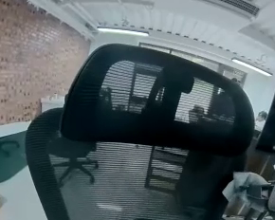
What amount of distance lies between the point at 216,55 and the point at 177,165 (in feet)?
13.031

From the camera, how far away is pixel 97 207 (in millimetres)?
240

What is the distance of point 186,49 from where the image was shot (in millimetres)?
3552

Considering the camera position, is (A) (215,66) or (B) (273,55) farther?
(A) (215,66)

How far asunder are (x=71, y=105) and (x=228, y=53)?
13.513 ft

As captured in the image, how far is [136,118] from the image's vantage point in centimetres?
22.4

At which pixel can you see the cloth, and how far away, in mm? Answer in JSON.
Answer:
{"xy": [245, 190], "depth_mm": 250}

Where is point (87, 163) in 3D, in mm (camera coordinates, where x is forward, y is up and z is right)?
(239, -89, -92)

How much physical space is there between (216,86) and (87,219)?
365mm

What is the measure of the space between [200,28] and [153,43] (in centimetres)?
127.7

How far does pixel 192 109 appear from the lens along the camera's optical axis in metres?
0.236

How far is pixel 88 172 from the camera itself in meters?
0.239

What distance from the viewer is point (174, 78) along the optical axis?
23.3 cm

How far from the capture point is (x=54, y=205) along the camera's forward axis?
226 millimetres

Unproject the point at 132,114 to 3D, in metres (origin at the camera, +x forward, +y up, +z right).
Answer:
(0.221, -0.006, -0.008)

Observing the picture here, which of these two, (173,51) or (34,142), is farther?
(173,51)

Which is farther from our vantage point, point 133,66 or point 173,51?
point 173,51

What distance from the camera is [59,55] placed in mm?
2893
